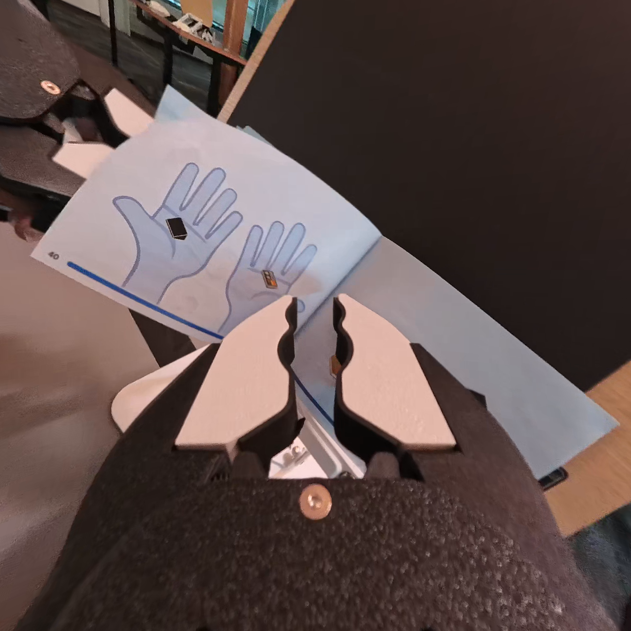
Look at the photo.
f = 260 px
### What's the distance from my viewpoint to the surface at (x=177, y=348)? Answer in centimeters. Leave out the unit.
34.5

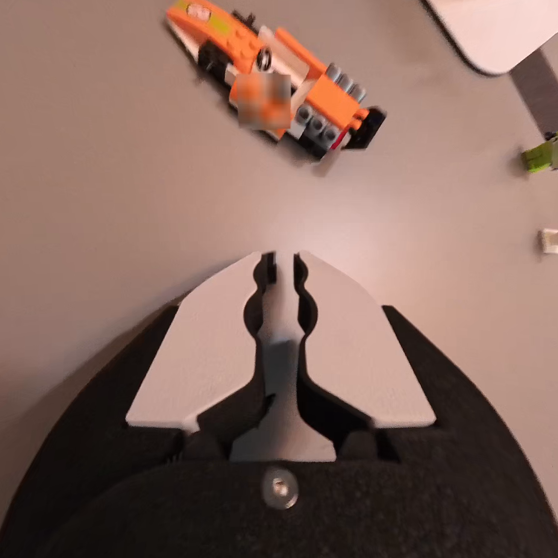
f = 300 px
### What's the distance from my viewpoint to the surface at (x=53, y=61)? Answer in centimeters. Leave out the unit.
14.0

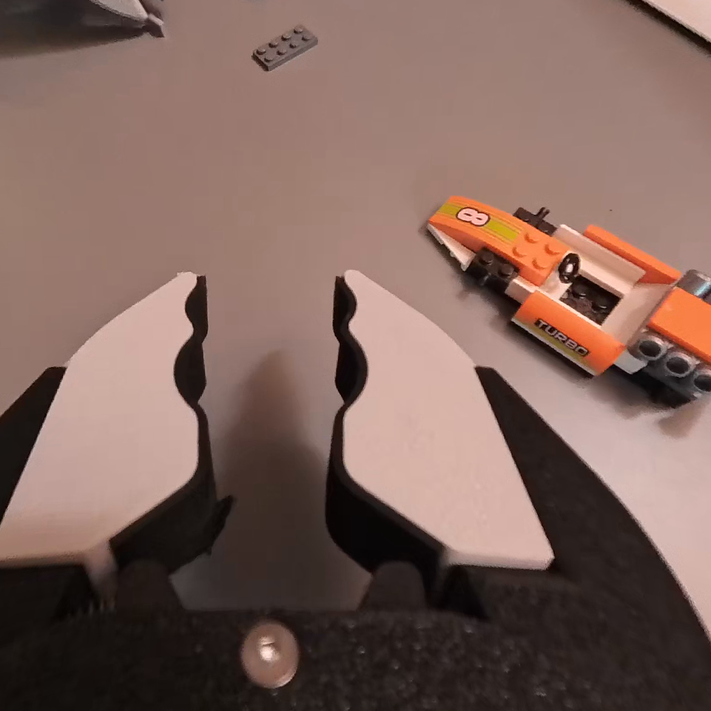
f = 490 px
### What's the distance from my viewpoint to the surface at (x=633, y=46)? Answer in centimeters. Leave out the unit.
24.9

